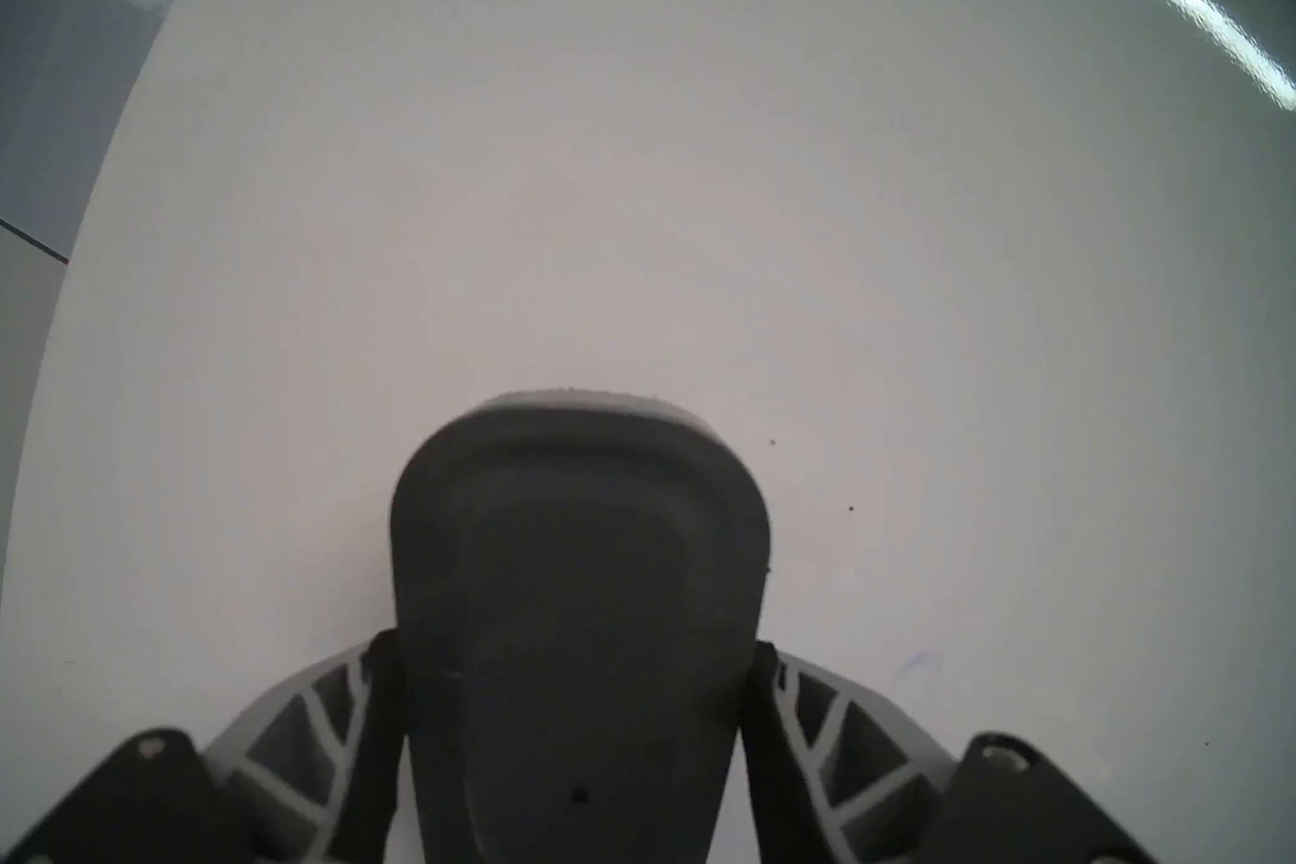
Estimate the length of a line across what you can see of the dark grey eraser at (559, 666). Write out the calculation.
True size ≈ 5.8 cm
Edges: (401, 657), (745, 677)
Size in the image = sqrt((745 - 401)^2 + (677 - 657)^2) = 345 px
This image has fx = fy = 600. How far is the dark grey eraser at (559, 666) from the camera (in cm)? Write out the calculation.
Depth = focal length * true size / size in the image = 600 * 5.8 / 345 = 10.1 cm
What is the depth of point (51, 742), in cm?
16.9
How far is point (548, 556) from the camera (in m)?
0.092
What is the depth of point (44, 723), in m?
0.168
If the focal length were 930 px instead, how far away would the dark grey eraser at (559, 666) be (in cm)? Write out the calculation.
Depth = focal length * true size / size in the image = 930 * 5.8 / 345 = 15.6 cm
